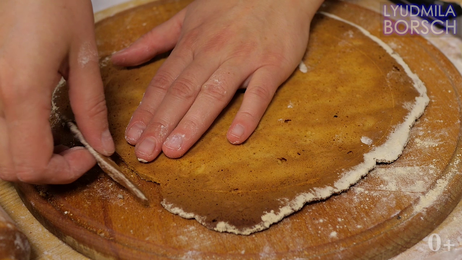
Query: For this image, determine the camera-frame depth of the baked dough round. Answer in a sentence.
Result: In camera coordinates, the baked dough round has a depth of 38.8 cm.
